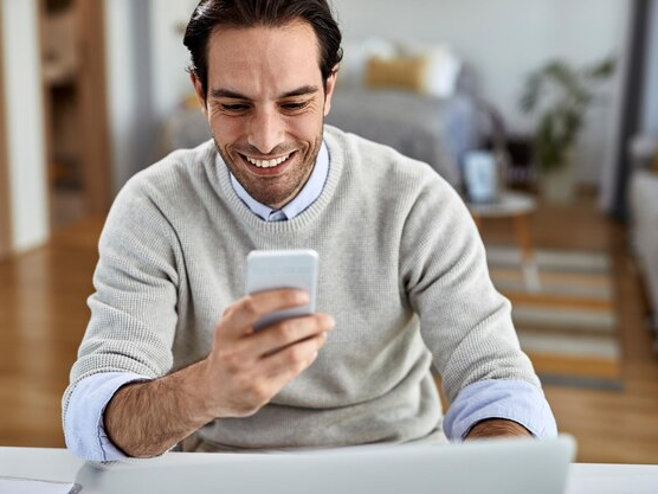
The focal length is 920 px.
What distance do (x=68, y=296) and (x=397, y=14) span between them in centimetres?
370

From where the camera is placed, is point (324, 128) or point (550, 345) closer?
point (324, 128)

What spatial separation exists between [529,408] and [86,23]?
4809 mm

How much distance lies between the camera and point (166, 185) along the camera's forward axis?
1248 mm

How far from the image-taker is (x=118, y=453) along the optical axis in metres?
1.05

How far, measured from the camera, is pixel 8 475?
0.94m

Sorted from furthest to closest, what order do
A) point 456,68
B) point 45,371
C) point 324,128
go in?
1. point 456,68
2. point 45,371
3. point 324,128

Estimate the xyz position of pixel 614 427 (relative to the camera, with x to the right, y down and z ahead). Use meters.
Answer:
(0.83, 0.52, 2.66)

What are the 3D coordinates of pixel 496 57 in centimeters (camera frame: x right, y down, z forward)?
(119, -134, 652)

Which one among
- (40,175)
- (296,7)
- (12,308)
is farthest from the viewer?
(40,175)

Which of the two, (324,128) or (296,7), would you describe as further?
(324,128)

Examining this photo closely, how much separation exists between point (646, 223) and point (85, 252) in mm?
2620

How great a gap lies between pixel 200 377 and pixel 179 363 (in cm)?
33

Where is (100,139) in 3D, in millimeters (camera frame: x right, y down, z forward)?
(-1365, -642, 5473)

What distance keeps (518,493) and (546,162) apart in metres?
5.53

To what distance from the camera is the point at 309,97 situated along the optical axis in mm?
1095

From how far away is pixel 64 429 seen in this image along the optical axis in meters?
1.07

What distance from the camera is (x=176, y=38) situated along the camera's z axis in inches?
242

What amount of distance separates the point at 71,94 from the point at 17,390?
3.99 m

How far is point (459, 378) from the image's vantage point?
1.15 meters

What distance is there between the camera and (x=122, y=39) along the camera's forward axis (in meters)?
5.61

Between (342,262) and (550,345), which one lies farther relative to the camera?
(550,345)

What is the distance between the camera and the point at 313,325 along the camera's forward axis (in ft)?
2.78
